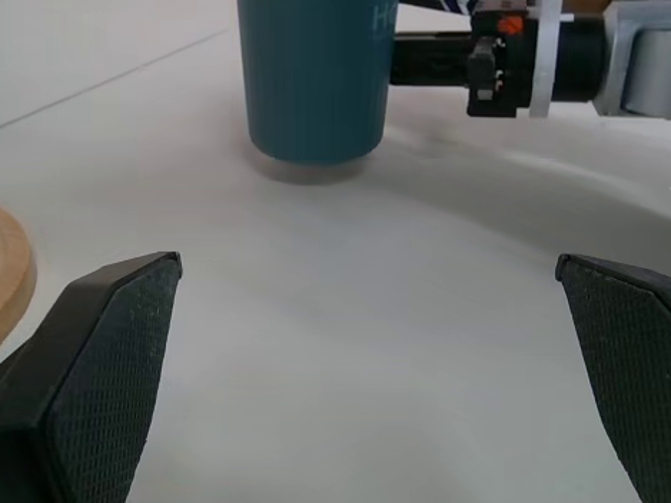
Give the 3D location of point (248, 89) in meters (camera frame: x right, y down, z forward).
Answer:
(-0.045, -0.083, 0.285)

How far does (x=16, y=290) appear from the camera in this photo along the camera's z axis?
0.712ft

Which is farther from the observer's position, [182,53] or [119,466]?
[182,53]

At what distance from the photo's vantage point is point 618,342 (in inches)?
3.32

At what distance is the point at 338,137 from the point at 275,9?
68 mm

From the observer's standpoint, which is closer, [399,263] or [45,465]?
[45,465]

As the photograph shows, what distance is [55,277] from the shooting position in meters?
0.236

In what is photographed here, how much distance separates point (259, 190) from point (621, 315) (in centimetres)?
23.4

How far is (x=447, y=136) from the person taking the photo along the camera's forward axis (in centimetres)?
36.0

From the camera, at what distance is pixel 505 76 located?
0.966ft

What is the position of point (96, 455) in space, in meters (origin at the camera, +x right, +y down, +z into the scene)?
(-0.029, 0.025, 0.068)

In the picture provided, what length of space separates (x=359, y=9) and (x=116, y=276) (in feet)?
0.661

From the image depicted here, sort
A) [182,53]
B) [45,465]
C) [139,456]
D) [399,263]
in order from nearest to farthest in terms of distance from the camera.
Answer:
[45,465]
[139,456]
[399,263]
[182,53]

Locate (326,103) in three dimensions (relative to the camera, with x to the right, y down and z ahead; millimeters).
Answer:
(-4, -71, 268)

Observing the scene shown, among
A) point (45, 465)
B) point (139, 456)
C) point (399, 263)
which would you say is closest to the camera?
point (45, 465)

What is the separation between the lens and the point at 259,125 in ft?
0.944

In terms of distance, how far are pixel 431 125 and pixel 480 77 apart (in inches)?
3.55

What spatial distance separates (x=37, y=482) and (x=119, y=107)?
13.76 inches

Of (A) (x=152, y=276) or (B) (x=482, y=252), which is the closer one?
(A) (x=152, y=276)

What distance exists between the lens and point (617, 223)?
0.969 feet

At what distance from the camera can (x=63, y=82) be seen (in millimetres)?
396

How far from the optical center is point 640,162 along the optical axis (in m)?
0.357

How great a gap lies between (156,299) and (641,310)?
2.82 inches
